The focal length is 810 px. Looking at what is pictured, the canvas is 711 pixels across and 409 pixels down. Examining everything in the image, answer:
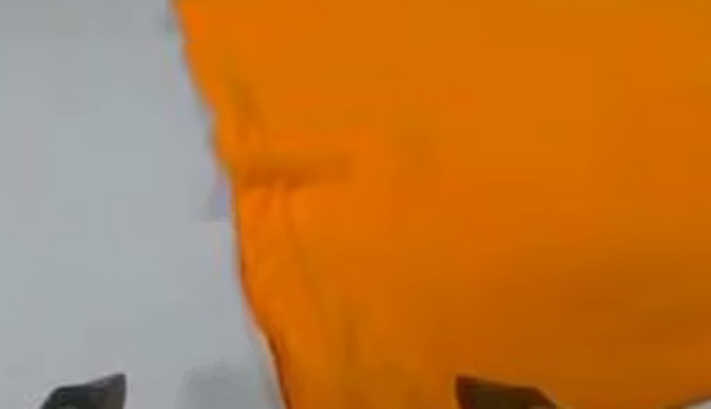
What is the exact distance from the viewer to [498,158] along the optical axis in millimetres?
355

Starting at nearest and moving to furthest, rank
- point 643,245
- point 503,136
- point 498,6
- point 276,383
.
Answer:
point 276,383 → point 643,245 → point 503,136 → point 498,6

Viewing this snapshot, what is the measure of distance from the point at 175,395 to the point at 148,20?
29.9 centimetres

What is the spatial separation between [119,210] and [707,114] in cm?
25.8

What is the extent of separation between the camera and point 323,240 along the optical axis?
0.321m

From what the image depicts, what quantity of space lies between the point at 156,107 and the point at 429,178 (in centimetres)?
15.5

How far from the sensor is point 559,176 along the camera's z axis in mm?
343

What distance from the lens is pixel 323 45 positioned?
448mm

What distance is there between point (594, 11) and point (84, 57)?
11.32 inches

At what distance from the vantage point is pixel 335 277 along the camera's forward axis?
306 mm

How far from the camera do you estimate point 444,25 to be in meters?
0.453

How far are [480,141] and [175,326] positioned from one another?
0.516 feet

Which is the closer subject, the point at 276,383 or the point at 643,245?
the point at 276,383

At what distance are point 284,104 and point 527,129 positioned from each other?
116 mm

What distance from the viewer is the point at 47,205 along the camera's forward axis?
35.5 cm

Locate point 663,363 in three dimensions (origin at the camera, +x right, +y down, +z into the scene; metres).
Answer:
(0.095, 0.050, 0.270)

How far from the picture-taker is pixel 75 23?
19.81 inches

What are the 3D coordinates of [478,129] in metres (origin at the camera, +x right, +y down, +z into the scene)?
(0.053, -0.034, 0.374)

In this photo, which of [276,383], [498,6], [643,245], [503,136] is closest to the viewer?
[276,383]

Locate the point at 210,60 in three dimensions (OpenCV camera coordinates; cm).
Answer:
(-8.2, -8.0, 44.5)

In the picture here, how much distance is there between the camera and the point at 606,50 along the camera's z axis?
420mm

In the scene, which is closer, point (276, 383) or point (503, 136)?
point (276, 383)

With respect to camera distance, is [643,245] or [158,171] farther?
[158,171]
